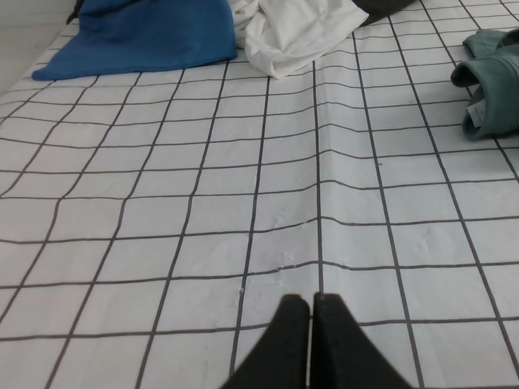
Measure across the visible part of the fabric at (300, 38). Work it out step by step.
Physical span ≈ 10.8 cm
Edges: (245, 38), (344, 38)
Span in pixels = 344 - 245 = 99 px
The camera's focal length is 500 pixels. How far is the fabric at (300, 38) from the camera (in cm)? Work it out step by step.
Depth = focal length * physical span / span in pixels = 500 * 10.8 / 99 = 54.5 cm
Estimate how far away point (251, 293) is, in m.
0.293
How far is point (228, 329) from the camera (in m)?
0.275
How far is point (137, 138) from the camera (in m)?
0.444
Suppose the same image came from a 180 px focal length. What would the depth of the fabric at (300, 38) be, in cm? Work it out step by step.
Depth = focal length * physical span / span in pixels = 180 * 10.8 / 99 = 19.6 cm
